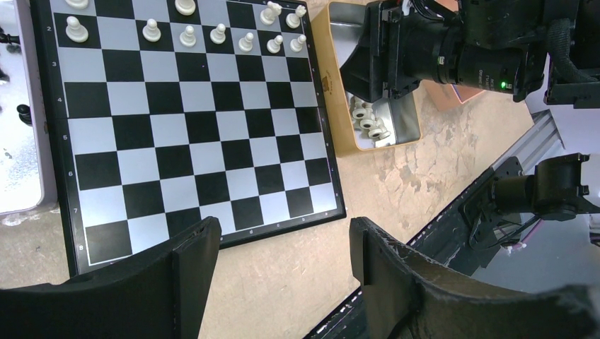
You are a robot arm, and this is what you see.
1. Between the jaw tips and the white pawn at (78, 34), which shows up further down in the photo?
The jaw tips
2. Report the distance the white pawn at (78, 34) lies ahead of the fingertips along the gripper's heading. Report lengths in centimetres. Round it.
Roughly 19 centimetres
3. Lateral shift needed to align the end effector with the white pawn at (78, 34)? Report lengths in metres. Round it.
0.19 metres left
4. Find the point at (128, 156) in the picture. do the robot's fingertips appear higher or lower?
Lower
